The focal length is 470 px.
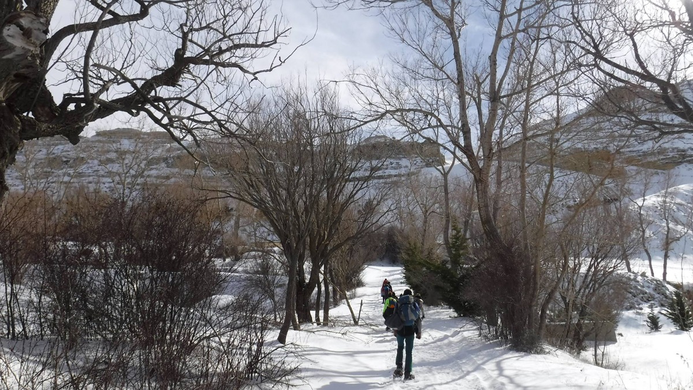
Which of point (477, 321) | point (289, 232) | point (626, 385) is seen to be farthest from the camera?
point (477, 321)

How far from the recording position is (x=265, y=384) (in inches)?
245

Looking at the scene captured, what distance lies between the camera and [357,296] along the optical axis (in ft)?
87.4

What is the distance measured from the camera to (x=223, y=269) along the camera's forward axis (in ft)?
32.4

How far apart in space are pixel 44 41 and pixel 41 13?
0.28 metres

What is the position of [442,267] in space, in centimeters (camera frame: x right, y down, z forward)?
(379, 287, 1842)

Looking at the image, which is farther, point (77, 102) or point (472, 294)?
point (472, 294)

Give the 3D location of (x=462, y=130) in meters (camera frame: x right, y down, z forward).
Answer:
(2.99, -1.65, 11.93)

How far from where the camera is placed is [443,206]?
41.0 m

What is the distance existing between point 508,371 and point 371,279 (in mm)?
29939

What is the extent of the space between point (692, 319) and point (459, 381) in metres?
22.2

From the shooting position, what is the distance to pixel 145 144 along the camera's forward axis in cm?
3847

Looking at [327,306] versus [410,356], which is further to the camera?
[327,306]

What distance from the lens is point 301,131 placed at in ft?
38.9

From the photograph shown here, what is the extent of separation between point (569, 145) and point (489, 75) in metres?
2.93

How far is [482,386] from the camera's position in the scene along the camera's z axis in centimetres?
722

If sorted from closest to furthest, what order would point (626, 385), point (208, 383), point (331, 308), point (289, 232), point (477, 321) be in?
point (208, 383)
point (626, 385)
point (289, 232)
point (477, 321)
point (331, 308)

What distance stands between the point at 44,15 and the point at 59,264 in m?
3.52

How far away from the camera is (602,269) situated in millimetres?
17922

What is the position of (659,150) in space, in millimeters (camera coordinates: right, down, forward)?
(5226, -737, 7758)

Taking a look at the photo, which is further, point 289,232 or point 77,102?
point 289,232

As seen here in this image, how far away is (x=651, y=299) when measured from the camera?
2811 centimetres

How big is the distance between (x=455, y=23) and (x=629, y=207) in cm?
2838
